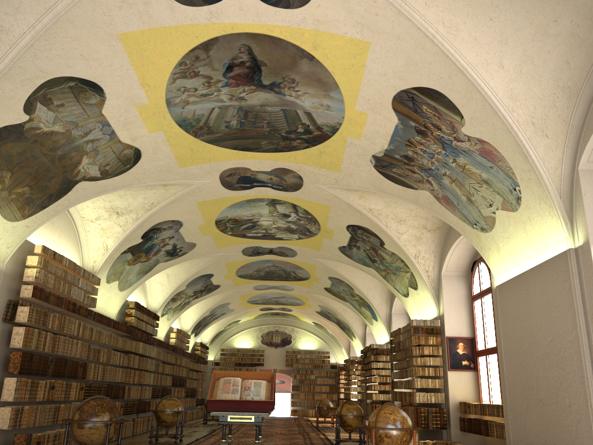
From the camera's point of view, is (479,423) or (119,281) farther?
(119,281)

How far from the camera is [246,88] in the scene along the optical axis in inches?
414

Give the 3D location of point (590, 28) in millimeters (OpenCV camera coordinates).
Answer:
(4218, -2936, 7369)

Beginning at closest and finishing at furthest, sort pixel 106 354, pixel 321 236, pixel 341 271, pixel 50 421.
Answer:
pixel 50 421 → pixel 106 354 → pixel 321 236 → pixel 341 271

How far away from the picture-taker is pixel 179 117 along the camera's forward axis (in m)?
11.3

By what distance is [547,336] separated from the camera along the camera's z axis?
30.3 ft

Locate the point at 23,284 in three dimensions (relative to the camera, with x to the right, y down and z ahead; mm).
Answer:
(-6653, 1267, 12511)

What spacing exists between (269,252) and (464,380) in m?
10.3

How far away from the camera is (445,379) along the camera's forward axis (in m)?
15.4

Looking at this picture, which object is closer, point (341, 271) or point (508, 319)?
point (508, 319)

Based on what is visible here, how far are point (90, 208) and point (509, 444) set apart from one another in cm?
1245

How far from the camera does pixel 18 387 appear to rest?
11171 mm

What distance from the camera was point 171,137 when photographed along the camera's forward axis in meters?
12.0

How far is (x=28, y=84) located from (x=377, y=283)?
17.2m

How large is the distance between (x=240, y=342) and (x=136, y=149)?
99.7ft

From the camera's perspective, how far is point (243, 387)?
32.5ft

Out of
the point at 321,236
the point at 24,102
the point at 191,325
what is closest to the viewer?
the point at 24,102

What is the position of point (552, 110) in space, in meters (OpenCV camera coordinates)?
(4.19, -1.99, 8.40)

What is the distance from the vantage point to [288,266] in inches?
973

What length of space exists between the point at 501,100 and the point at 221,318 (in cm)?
2945

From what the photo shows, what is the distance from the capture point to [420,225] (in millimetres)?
15474

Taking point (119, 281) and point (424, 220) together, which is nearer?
point (424, 220)

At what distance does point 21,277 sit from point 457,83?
35.2ft
